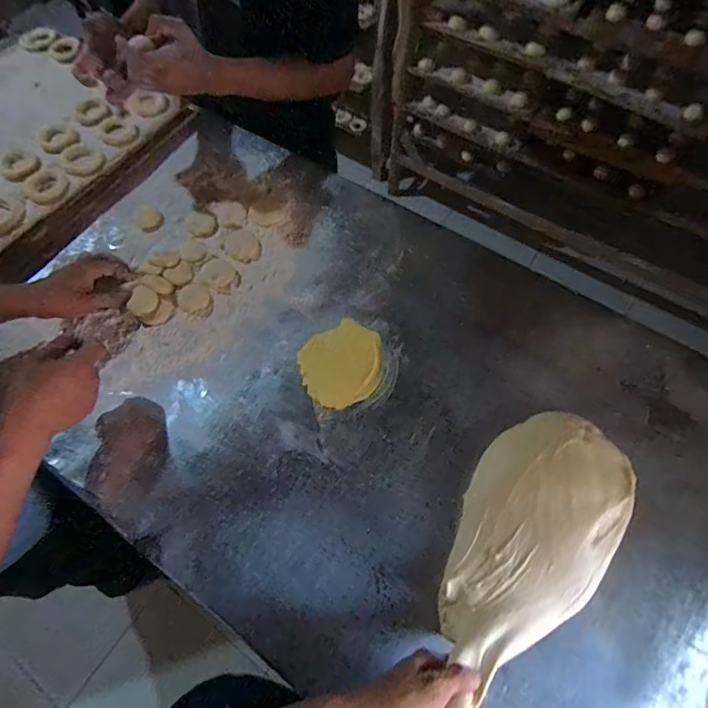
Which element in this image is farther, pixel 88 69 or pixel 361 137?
pixel 361 137

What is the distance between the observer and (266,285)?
26.49 inches

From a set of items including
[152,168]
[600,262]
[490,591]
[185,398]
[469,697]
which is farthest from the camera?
[600,262]

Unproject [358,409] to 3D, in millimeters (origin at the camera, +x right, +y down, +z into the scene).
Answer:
(6, 74, 576)

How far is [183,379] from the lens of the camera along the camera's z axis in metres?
0.603

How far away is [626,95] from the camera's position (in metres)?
1.232

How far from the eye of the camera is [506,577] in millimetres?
466

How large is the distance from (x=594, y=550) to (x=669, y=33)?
128.6 cm

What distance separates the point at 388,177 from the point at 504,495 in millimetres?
1638

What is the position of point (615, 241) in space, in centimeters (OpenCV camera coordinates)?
(83.0, -35.8, 142.7)

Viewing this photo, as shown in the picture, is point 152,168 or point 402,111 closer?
point 152,168

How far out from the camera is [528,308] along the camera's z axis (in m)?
0.655

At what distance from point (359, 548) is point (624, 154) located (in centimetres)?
138.1

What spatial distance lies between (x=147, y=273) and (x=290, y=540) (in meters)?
0.443

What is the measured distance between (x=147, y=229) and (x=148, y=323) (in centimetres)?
18.8

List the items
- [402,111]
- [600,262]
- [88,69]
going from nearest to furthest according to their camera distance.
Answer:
1. [88,69]
2. [600,262]
3. [402,111]

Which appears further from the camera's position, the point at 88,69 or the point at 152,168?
the point at 152,168

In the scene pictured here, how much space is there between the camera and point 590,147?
1.365m

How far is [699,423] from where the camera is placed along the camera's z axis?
22.20 inches

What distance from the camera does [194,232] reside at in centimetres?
70.8

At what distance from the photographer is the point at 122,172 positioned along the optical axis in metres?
0.778

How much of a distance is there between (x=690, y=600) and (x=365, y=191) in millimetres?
709

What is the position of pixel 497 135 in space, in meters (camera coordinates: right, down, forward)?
(0.472, -0.722, 1.482)
